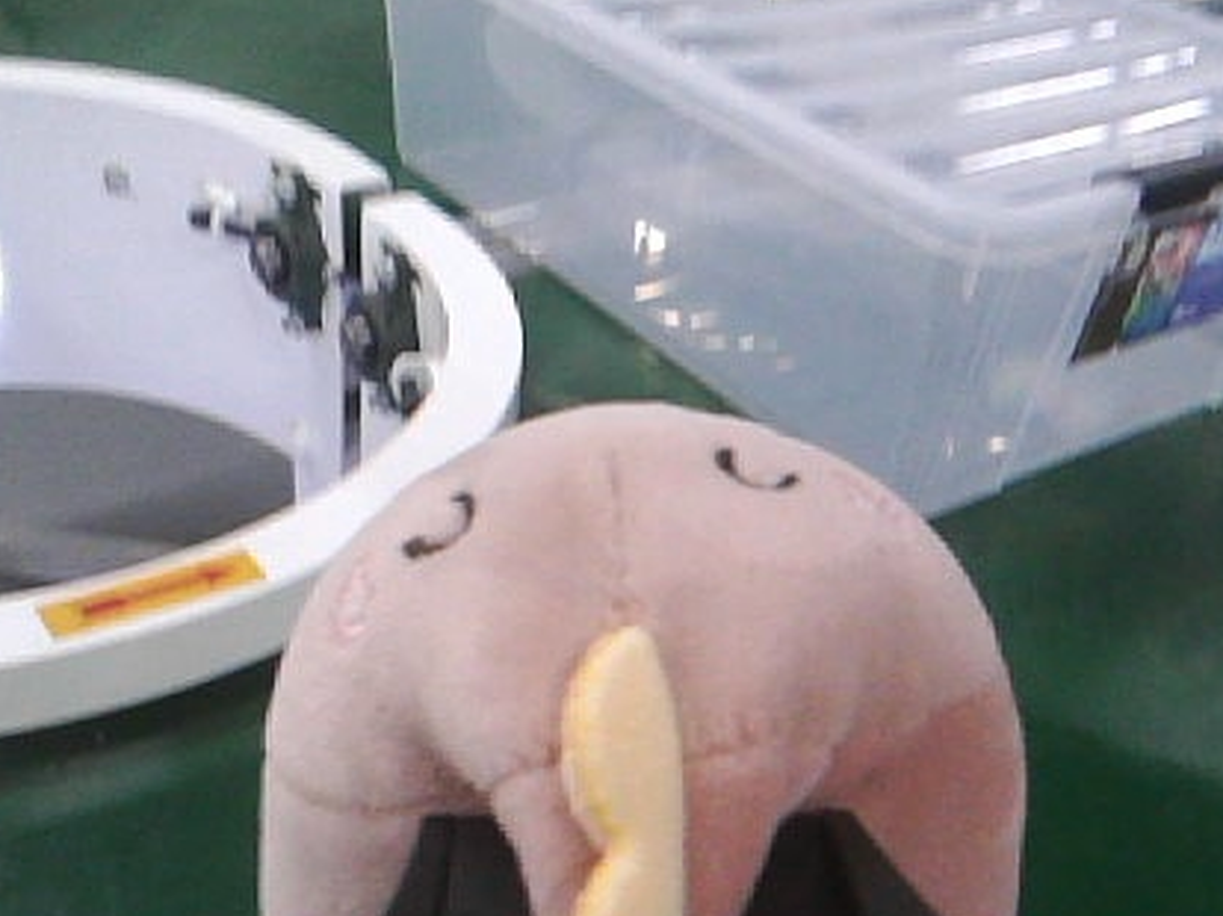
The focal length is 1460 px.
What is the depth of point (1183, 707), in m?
0.63
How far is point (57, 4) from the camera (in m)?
1.24
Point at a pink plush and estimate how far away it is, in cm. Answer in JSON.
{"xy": [710, 577], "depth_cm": 11.6}
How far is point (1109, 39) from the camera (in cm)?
86.6
